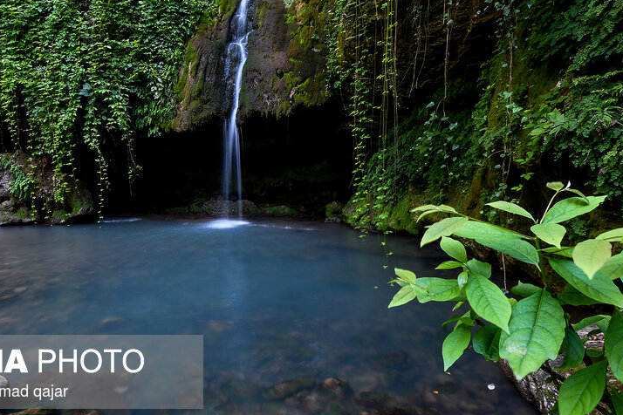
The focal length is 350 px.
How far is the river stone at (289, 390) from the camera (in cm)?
215.6
